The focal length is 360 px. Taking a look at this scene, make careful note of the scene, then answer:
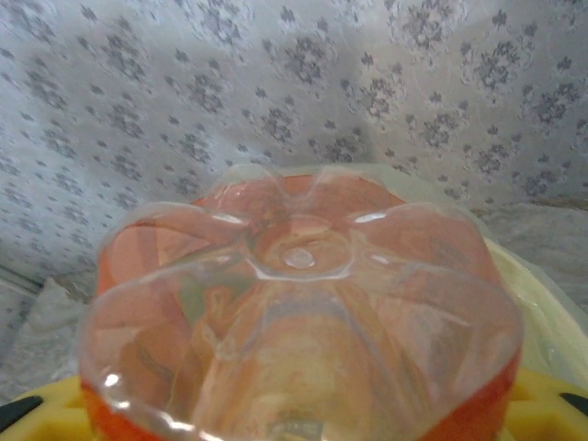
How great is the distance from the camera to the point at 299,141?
0.438 meters

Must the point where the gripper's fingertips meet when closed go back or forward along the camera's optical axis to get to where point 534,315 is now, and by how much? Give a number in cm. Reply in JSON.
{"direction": "forward", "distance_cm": 7.5}

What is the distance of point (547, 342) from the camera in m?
0.165

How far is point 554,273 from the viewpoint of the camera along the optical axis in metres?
0.431

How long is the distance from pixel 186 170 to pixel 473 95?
36.3cm

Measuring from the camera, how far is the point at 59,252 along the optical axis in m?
0.715

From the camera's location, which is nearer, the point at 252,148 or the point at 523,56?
the point at 523,56

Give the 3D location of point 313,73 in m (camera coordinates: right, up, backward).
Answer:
(0.019, 0.150, -0.365)

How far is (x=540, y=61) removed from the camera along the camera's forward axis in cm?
33.7

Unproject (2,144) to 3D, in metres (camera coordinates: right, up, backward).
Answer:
(-0.395, 0.103, -0.479)

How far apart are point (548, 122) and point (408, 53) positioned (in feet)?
0.606

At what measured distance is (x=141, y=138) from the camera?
17.79 inches

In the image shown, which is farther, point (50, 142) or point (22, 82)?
point (50, 142)

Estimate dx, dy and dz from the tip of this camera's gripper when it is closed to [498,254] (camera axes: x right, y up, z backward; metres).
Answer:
(0.098, 0.019, -0.080)

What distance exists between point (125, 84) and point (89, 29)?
0.195ft

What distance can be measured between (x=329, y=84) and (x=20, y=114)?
376 millimetres

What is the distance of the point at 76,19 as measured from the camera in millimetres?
336

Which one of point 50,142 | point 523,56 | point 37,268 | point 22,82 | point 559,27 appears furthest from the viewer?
point 37,268

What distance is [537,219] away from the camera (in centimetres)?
47.5

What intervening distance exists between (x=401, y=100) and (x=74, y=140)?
1.344 feet

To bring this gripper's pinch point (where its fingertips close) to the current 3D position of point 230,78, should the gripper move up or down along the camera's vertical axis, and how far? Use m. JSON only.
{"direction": "up", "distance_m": 0.185}

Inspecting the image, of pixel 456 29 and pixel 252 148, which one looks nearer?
pixel 456 29

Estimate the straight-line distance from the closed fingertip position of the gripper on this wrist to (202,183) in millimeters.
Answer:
451

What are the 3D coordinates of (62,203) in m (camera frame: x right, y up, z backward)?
(-0.380, 0.028, -0.579)

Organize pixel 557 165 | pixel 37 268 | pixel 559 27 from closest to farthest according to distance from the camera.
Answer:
pixel 559 27 → pixel 557 165 → pixel 37 268

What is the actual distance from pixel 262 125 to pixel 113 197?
29.0 cm

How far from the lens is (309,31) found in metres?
0.331
